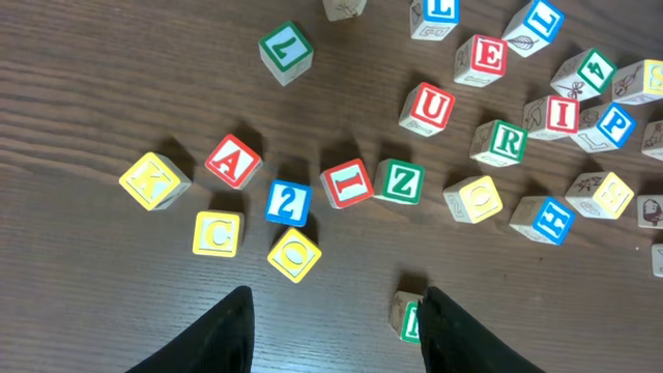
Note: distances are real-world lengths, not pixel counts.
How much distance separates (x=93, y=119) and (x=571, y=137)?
40.9cm

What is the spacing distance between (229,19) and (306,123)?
4.14 inches

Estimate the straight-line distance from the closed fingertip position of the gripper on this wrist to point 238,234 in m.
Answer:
0.159

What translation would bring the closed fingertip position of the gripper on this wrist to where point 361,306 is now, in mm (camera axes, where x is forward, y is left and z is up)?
(183, -23, -65)

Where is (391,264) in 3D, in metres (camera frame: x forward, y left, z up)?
(0.283, -0.048, -0.065)

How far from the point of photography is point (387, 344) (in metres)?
0.281

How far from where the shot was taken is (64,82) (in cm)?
25.3

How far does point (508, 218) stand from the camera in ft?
0.983

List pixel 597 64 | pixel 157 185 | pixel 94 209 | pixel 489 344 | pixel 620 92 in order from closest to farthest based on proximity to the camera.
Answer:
pixel 489 344 < pixel 157 185 < pixel 94 209 < pixel 597 64 < pixel 620 92

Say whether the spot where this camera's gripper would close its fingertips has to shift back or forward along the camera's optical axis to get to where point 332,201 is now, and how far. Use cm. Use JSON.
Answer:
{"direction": "forward", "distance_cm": 16.5}

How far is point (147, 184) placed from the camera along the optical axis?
0.755 feet

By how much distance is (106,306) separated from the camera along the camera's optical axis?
0.825 feet

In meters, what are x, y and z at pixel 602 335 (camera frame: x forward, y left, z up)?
(0.309, -0.249, -0.137)

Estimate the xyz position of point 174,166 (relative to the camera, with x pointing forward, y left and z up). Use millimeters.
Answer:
(252, 120, 16)

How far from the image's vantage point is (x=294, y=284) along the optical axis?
272 millimetres

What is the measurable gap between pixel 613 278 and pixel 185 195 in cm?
39.0

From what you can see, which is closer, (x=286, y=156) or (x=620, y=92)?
(x=286, y=156)

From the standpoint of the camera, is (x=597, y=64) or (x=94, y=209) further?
(x=597, y=64)

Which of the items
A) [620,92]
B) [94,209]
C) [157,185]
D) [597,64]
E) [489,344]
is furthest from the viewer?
[620,92]

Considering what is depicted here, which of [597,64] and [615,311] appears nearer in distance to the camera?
[597,64]

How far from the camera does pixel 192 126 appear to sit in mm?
265

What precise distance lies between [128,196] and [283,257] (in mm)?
129

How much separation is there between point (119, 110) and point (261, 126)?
109 millimetres

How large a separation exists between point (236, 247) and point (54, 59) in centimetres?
20.1

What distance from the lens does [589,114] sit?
29.9 cm

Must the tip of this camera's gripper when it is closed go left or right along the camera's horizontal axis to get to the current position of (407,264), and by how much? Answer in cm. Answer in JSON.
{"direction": "right", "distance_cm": 6.3}

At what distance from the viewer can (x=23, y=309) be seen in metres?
0.244
